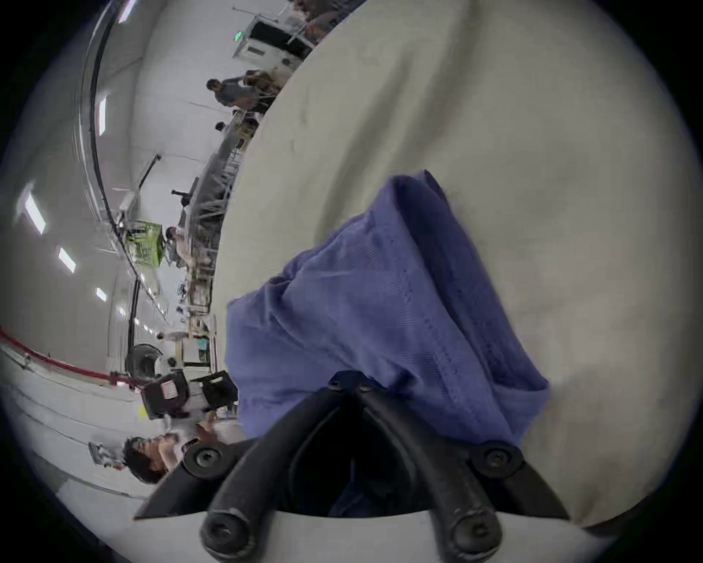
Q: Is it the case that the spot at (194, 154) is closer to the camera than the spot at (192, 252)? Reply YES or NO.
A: NO
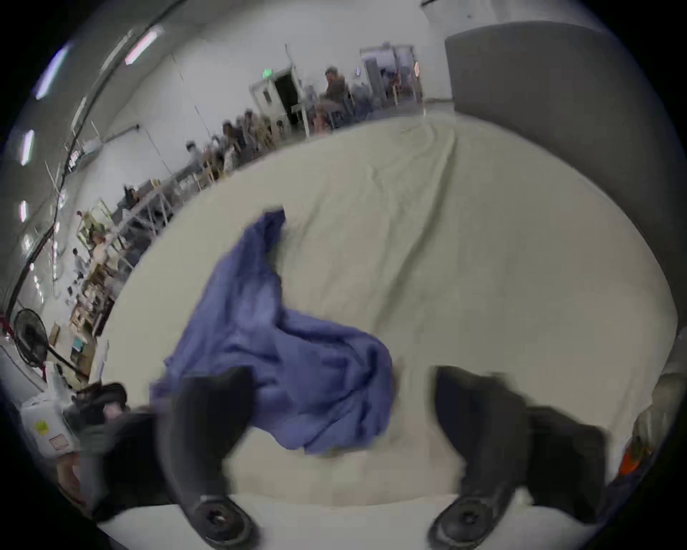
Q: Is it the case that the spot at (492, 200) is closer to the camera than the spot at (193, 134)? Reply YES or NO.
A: YES
